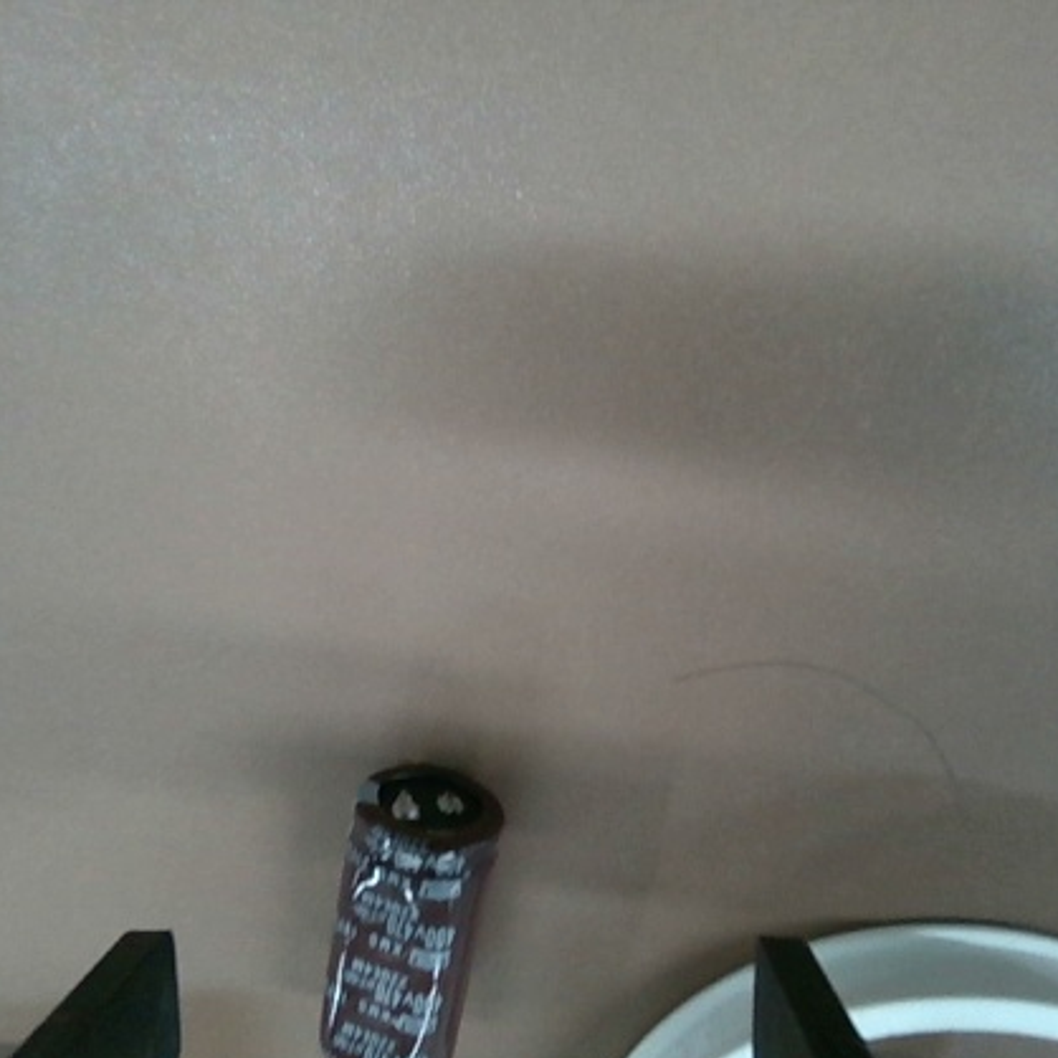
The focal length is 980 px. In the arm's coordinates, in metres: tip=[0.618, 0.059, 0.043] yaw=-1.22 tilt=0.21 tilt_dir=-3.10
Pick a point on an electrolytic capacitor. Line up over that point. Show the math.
Electrolytic capacitor: pixel (408, 925)
Where the gripper would land: (481, 902)
Gap right in the picture: about -0.014 m
Gap up in the picture: about -0.003 m
Picture right, in the arm's axes = (cos(yaw), sin(yaw)) = (cos(-1.22), sin(-1.22)) = (0.344, -0.939)
Picture up, in the arm's axes = (-sin(yaw), cos(yaw)) = (0.939, 0.344)
Move = gap right * picture right + gap up * picture up = -0.014 * (0.344, -0.939) + (-0.003) * (0.939, 0.344) = (-0.008, 0.012) m
Goal = tip + move = (0.618, 0.059) + (-0.008, 0.012) = (0.610, 0.071) m
Length of the move = sqrt((-0.008)^2 + 0.012^2) = 0.014 m
Lined up before the move (within 0.02 m)? 0.014 < 0.02, so yes
